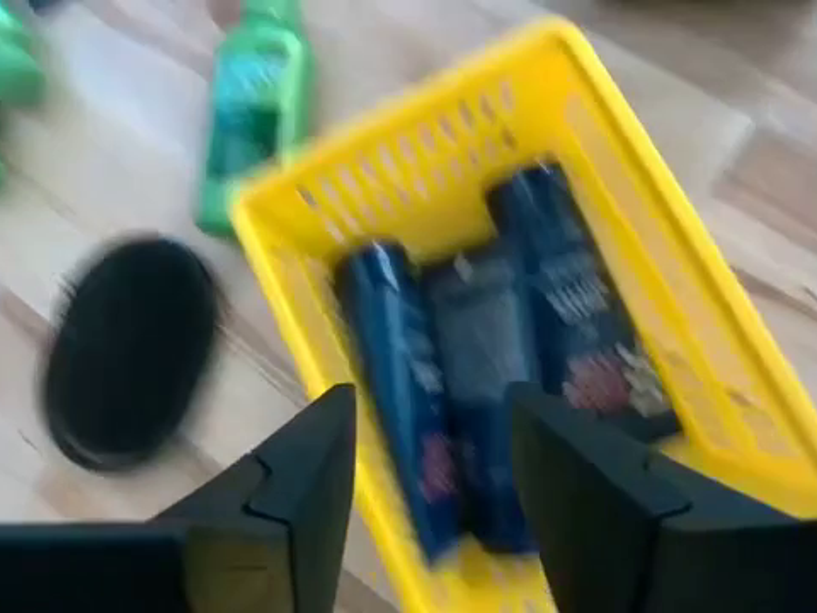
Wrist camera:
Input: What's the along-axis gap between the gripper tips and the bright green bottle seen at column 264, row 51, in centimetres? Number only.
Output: 13.0
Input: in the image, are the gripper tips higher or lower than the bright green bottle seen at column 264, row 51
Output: lower
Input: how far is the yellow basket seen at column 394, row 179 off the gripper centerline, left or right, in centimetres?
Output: left by 0.9
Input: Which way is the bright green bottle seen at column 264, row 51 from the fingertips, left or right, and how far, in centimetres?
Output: left by 5.7
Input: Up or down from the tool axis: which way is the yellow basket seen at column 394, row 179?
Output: up
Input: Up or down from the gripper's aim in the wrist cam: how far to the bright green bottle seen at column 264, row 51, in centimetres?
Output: up by 7.3
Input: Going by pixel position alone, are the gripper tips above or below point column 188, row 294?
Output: below
